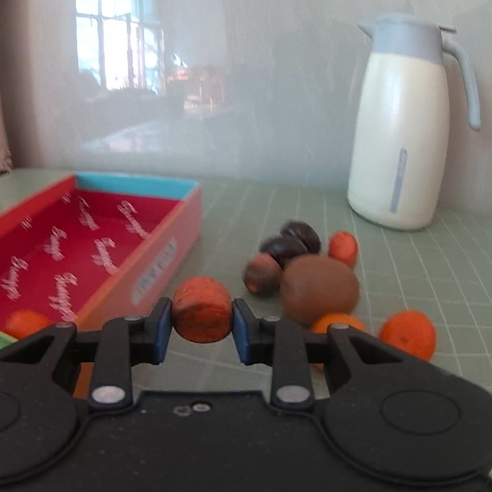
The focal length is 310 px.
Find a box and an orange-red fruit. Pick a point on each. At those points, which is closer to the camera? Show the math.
Box: at (163, 235), depth: about 23.1 cm
Orange-red fruit: at (202, 316), depth: about 11.0 cm
Depths: 11.0 < 23.1
Closer to the camera: orange-red fruit
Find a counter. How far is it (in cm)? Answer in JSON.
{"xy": [461, 282], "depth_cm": 23.2}
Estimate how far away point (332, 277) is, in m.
0.196
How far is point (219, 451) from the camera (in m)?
0.042
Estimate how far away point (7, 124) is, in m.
0.649
